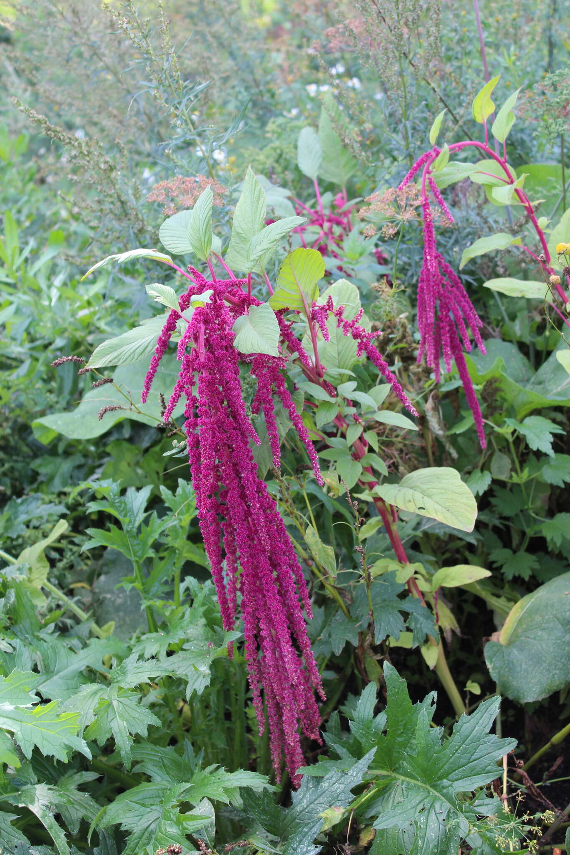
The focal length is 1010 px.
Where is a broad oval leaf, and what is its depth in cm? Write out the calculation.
Position in the image: (246, 221)
Opposite edges: (236, 267), (252, 169)
Size in pixels = sqrt((252 - 236)**2 + (267 - 169)**2) = 99 px
True size ~ 9.3 cm
Depth = focal length * true size / size in pixels = 1010 * 9.3 / 99 = 94.9 cm
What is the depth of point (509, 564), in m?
1.290
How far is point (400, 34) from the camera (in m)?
1.316
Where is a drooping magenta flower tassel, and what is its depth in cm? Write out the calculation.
Position in the image: (247, 512)
Opposite edges: (196, 273), (298, 781)
Size in pixels = sqrt((298 - 196)**2 + (781 - 273)**2) = 518 px
True size ~ 47.5 cm
Depth = focal length * true size / size in pixels = 1010 * 47.5 / 518 = 92.6 cm
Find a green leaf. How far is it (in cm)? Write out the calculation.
Position in the image: (433, 496)
Opposite edges: (377, 485), (476, 508)
Size in pixels = sqrt((476 - 377)**2 + (508 - 485)**2) = 102 px
True size ~ 10.3 cm
Depth = focal length * true size / size in pixels = 1010 * 10.3 / 102 = 102.0 cm
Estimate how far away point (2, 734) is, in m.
0.933
